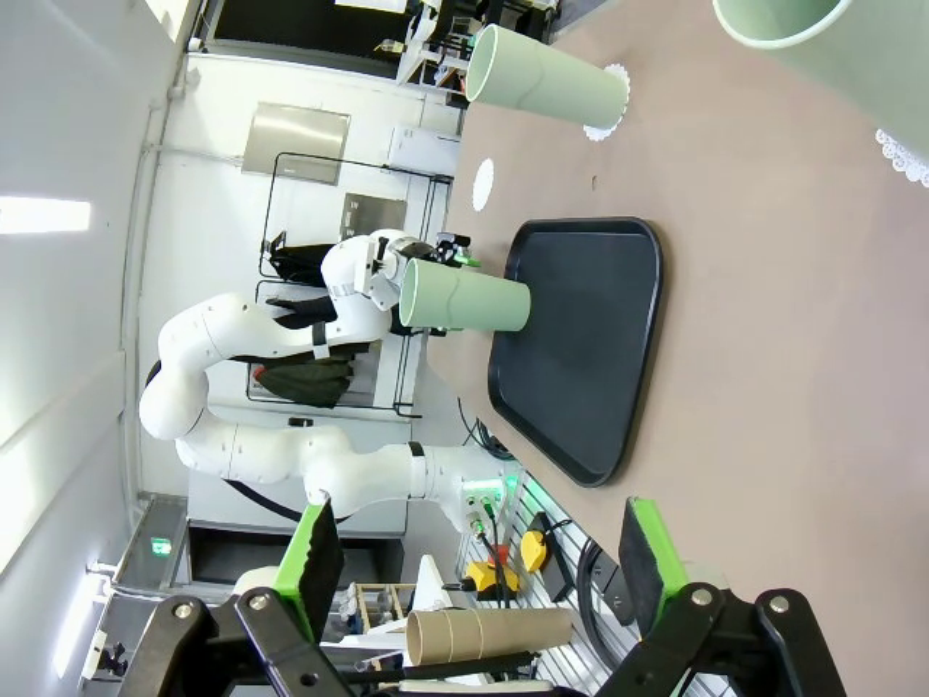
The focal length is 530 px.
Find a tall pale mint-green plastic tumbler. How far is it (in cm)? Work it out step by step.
Pixel: (440, 296)
Edges: (463, 328), (467, 270)
Apparent size = sqrt((467 - 463)^2 + (328 - 270)^2) = 58 px
Actual size: about 7.3 cm
Distance from the camera = focal length * actual size / apparent size = 530 * 7.3 / 58 = 66.7 cm
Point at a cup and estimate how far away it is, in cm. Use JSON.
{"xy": [520, 73], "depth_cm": 45.2}
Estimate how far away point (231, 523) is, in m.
4.297
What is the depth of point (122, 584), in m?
3.344
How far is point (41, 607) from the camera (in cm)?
224.4
